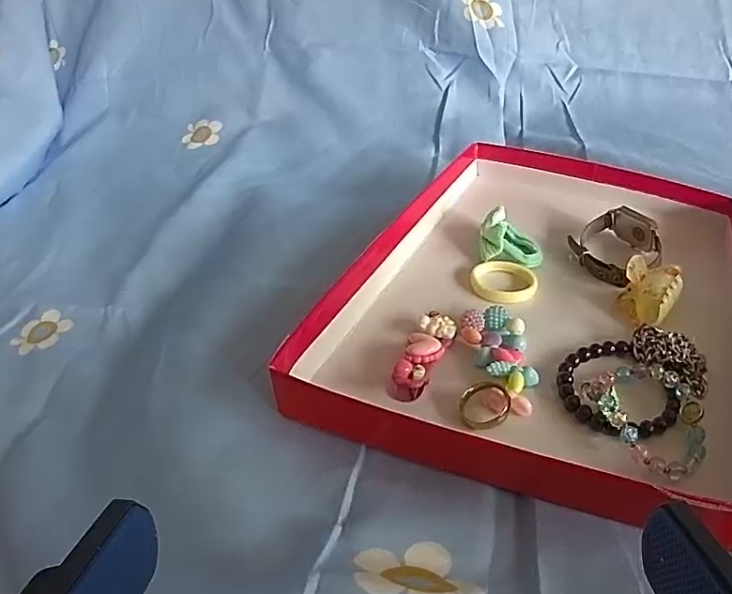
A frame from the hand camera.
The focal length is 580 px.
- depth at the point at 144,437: 10.0 in
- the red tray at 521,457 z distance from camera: 7.8 in
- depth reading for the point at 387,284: 13.1 in
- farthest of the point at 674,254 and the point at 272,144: The point at 272,144
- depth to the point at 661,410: 9.3 in
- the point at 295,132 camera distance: 22.6 in
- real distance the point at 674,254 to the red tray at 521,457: 8.9 in
